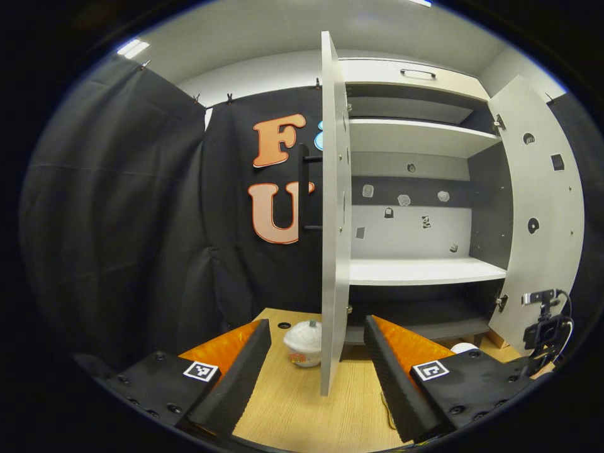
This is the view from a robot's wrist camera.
- What's the distance between the point at (x=153, y=218) and the point at (x=159, y=255), in millimeters? Answer in a sentence.
- Taking depth into account, the point at (x=153, y=218) and the point at (x=159, y=255) are 177 millimeters apart.
- How far does the camera sit from the point at (x=475, y=312), in millimeters? Answer in a sentence.
- The distance from the camera to the point at (x=475, y=312) is 401 millimeters.
- So how far away from us is the point at (x=153, y=218) in this picture, in millimeters? Answer in a sentence.
- The point at (x=153, y=218) sits 694 millimeters from the camera.
- Answer this for the image: the point at (x=411, y=153) closer to the camera than the point at (x=489, y=241)?
- no
- If I'm looking through this camera, how far away is the point at (x=476, y=208), in millimeters? Answer in a sentence.
- The point at (x=476, y=208) appears at a camera distance of 516 millimeters.
- The point at (x=159, y=255) or the point at (x=423, y=312), farther from camera? Answer in a sentence.
- As for the point at (x=159, y=255) and the point at (x=423, y=312), the farther away is the point at (x=159, y=255).
- Calculate the distance from the point at (x=411, y=153) to the point at (x=423, y=312). [millimeters] Answer in a sentence.
- The 3D distance between the point at (x=411, y=153) and the point at (x=423, y=312) comes to 634 millimeters.
- Give the 3D distance separating the point at (x=475, y=312) and the point at (x=476, y=208). [millimeters] Answer in a sentence.
- Measured point to point, the point at (x=475, y=312) and the point at (x=476, y=208) are 412 millimeters apart.
